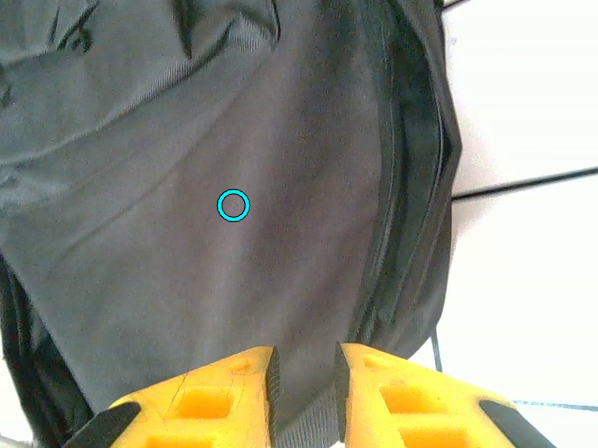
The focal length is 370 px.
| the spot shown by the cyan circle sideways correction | 0.04 m to the left |
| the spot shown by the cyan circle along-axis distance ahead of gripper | 0.12 m |
